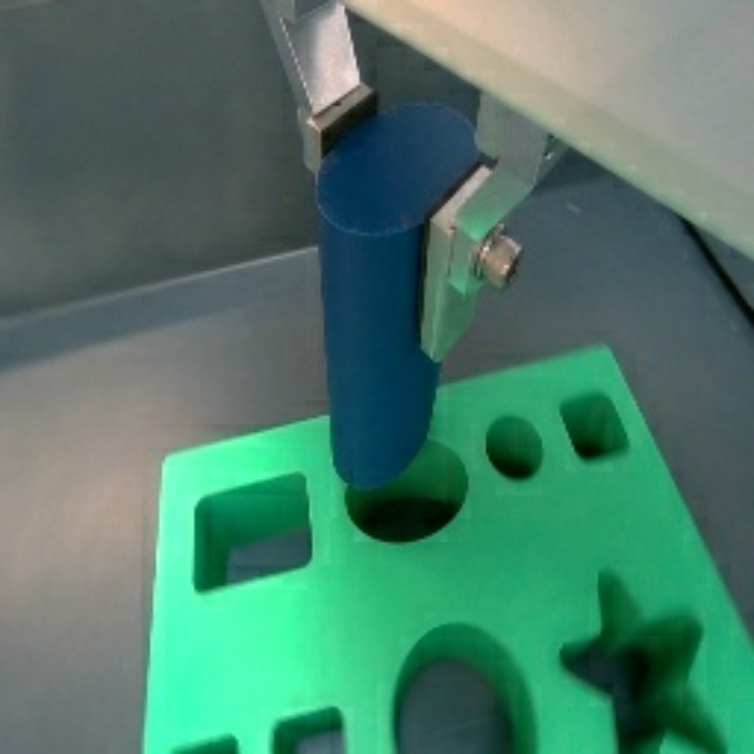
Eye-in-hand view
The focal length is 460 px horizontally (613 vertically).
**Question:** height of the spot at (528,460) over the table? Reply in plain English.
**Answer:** It's 3.1 cm up.

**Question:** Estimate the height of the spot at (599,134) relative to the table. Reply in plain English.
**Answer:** Its height is 20.0 cm.

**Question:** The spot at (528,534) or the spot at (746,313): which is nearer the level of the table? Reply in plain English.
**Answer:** It's the spot at (746,313).

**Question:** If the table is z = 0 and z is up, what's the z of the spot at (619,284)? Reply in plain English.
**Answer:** It's 0.0 cm up.

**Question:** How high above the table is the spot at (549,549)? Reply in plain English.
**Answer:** Its height is 4.9 cm.

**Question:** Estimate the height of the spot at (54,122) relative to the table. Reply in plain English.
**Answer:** It's 9.7 cm up.

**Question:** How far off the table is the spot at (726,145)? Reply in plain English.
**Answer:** Its height is 20.4 cm.

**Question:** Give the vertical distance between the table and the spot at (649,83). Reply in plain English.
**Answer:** It's 20.7 cm up.

